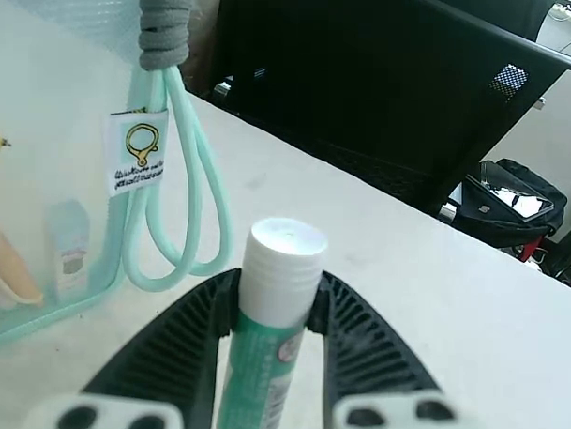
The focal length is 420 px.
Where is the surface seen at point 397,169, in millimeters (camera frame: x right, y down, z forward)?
(171, -69, 646)

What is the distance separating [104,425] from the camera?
0.235 feet

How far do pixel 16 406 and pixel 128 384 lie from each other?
0.16 m

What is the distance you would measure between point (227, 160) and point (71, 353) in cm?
25.3

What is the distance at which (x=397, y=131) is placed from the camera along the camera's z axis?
61.8cm

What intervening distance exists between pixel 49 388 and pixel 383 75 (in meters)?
0.53

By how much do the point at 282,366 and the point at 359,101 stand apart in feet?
1.78

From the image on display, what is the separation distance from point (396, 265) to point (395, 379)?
313mm

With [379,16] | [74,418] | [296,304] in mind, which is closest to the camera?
[74,418]

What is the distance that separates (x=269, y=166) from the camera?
45.7 centimetres

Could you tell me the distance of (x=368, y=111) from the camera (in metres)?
0.62

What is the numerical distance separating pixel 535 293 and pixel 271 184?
0.29 m

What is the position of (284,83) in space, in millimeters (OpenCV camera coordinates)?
(-1, -204, 659)

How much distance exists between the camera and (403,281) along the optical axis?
376mm

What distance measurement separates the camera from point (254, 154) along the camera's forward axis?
468mm

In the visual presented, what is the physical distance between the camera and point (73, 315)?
0.24m

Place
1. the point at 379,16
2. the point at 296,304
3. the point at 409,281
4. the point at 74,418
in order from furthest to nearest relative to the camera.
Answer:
the point at 379,16 > the point at 409,281 > the point at 296,304 > the point at 74,418

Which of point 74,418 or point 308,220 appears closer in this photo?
point 74,418

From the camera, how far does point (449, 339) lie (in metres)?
0.34

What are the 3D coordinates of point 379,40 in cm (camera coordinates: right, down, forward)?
(12.5, -23.2, 56.7)

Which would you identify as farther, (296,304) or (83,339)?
(83,339)

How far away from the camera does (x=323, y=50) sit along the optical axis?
0.61 metres
